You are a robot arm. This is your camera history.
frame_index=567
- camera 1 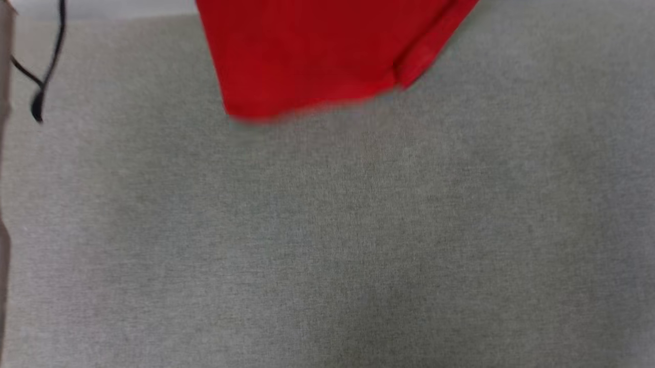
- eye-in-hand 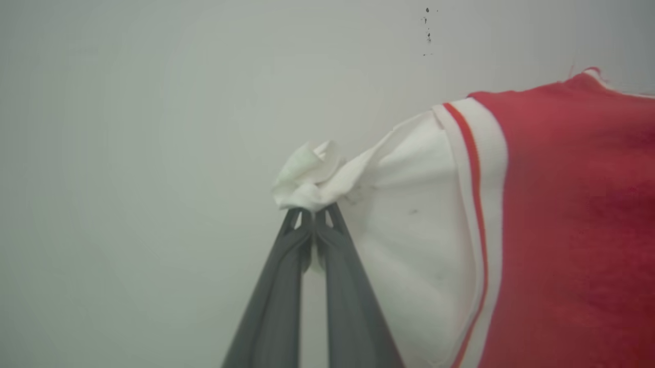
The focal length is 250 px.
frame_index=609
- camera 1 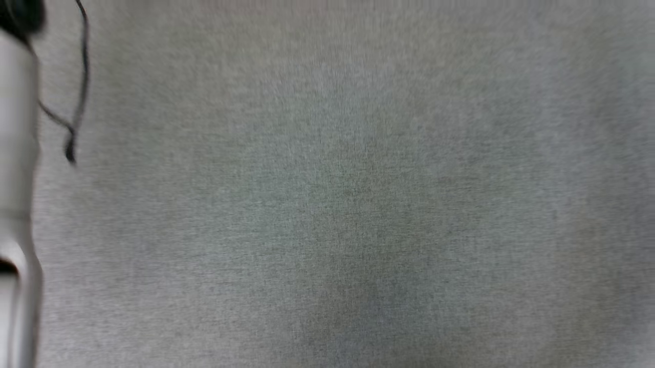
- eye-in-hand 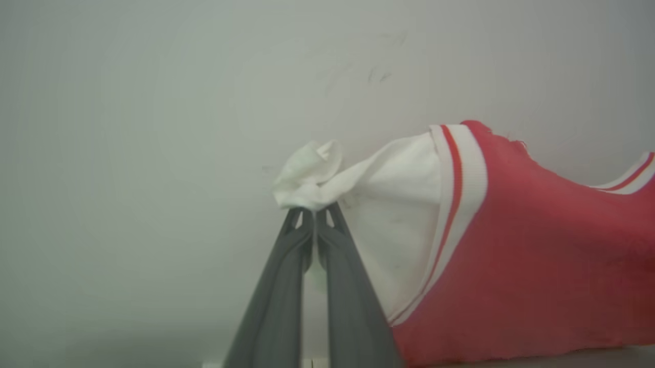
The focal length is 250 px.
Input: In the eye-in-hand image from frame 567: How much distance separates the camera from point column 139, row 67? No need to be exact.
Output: 264 mm
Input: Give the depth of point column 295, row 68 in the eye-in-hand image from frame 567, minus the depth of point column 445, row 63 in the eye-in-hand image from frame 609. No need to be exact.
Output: 55 mm
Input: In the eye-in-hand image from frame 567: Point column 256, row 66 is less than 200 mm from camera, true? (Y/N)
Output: N
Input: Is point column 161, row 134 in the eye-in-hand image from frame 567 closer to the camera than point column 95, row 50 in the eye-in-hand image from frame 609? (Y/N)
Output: N
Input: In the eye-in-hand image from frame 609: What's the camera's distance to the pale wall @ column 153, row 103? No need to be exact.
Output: 243 mm
